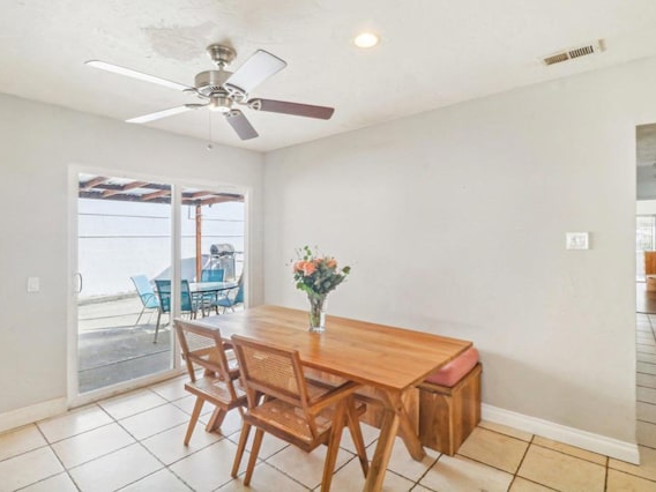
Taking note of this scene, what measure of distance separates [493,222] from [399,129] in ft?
3.96

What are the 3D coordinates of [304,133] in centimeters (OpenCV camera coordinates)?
(-24, -118, 385)

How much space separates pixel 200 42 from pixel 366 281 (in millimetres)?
2390

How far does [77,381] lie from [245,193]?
253 cm

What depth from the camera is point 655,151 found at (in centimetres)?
387

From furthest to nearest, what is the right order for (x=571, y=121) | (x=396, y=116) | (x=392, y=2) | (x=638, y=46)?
(x=396, y=116)
(x=571, y=121)
(x=638, y=46)
(x=392, y=2)

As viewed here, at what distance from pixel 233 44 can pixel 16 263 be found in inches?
94.4

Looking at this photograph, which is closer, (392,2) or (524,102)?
(392,2)

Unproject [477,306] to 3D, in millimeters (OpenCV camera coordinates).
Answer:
(1181, 477, 2859)

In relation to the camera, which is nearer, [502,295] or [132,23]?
[132,23]

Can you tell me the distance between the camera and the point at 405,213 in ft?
10.8

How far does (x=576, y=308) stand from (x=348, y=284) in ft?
6.49

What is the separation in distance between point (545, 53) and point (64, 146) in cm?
363

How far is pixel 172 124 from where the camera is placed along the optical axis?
353 centimetres

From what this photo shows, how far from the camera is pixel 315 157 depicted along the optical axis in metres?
4.10

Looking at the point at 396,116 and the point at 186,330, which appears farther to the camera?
the point at 396,116

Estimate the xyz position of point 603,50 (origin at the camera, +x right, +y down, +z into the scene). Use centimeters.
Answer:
(162, -115, 210)

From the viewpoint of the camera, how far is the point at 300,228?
14.0 ft

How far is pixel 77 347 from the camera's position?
326cm

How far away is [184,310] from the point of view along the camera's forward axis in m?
4.07

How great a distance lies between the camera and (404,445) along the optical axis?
8.23 feet

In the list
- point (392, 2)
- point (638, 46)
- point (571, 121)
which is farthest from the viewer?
point (571, 121)

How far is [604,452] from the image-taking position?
2299mm
